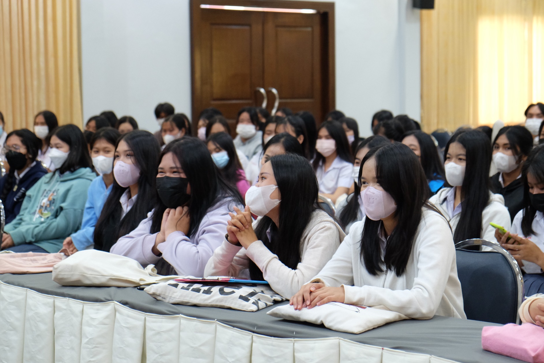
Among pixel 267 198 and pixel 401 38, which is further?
pixel 401 38

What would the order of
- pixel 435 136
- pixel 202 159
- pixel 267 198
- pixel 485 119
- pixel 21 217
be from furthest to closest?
pixel 485 119 → pixel 435 136 → pixel 21 217 → pixel 202 159 → pixel 267 198

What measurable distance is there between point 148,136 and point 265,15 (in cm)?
563

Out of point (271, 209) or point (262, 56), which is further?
point (262, 56)

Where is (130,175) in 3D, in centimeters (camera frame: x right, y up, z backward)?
(-68, 3, -292)

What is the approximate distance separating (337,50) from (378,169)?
6.97 metres

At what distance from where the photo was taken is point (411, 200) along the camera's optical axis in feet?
6.00

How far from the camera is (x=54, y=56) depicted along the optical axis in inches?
276

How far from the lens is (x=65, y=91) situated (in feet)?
23.3

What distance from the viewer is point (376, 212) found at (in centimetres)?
185

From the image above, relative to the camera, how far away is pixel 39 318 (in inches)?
83.2

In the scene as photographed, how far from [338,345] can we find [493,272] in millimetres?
693

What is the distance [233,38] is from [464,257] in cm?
653

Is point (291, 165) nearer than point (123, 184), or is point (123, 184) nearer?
point (291, 165)

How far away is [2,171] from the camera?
164 inches

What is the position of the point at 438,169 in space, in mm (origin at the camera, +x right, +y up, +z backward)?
(1044, 77, -3825)

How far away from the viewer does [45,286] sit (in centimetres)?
216

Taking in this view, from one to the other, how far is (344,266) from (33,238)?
2288mm

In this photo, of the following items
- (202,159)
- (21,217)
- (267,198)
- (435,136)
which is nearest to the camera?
(267,198)

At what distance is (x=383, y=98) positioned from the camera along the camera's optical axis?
29.1 feet

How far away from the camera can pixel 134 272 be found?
213 centimetres

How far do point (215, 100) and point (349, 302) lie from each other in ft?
21.5

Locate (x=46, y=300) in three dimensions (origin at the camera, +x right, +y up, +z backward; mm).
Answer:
(-776, -409, -2097)
